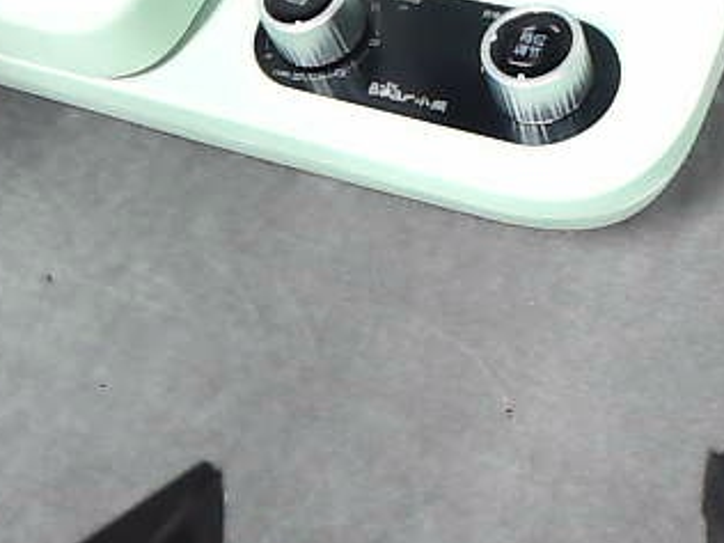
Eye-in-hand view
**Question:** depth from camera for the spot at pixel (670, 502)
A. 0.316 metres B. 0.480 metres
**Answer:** A

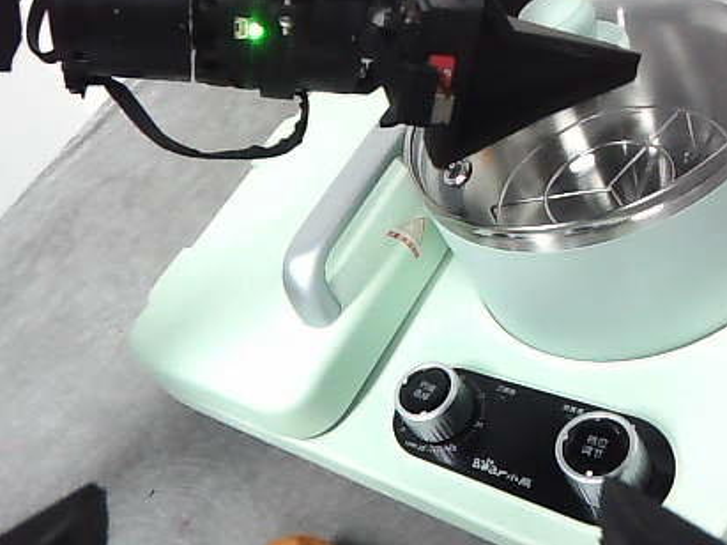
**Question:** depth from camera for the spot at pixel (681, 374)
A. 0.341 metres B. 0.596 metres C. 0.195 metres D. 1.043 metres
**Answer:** A

